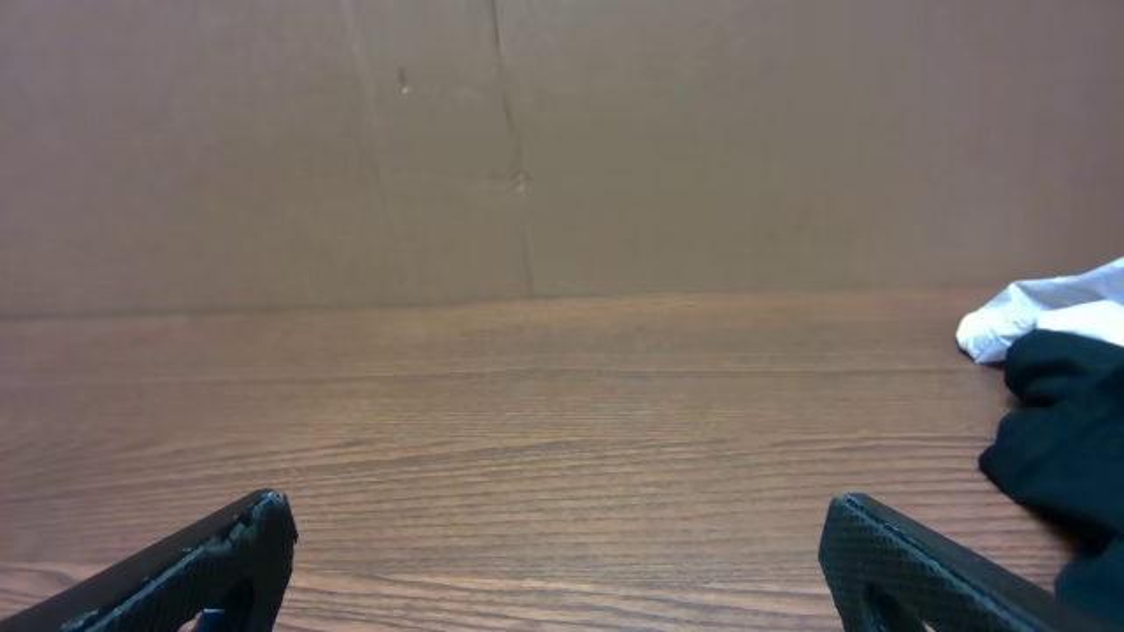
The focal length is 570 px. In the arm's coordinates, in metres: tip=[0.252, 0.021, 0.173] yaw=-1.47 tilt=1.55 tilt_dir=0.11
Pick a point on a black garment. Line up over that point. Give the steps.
Black garment: at (1051, 462)
Spot straight below the gripper: below the picture
Gap right in the picture ~ 0.254 m
Gap up in the picture ~ 0.173 m
Picture right, in the arm's axes = (cos(yaw), sin(yaw)) = (cos(-1.47), sin(-1.47)) = (0.101, -0.995)
Picture up, in the arm's axes = (-sin(yaw), cos(yaw)) = (0.995, 0.101)
Move = gap right * picture right + gap up * picture up = 0.254 * (0.101, -0.995) + 0.173 * (0.995, 0.101) = (0.198, -0.235) m
New position = tip + move = (0.252, 0.021) + (0.198, -0.235) = (0.450, -0.214) m
Distance to move = sqrt(0.198**2 + (-0.235)**2) = 0.307 m
Lined up to begin with (within 0.02 m)? 0.307 >= 0.02, so no
